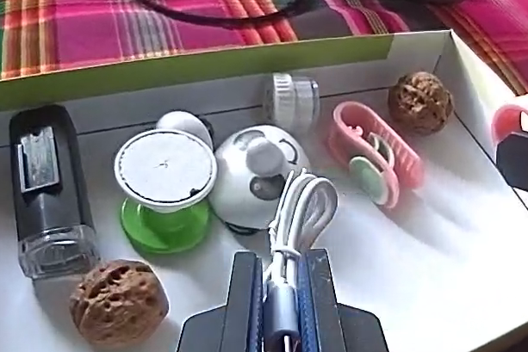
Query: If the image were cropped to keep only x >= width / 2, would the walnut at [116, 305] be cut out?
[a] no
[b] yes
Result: b
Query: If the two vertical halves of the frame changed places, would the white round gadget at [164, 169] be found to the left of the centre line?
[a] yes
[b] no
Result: b
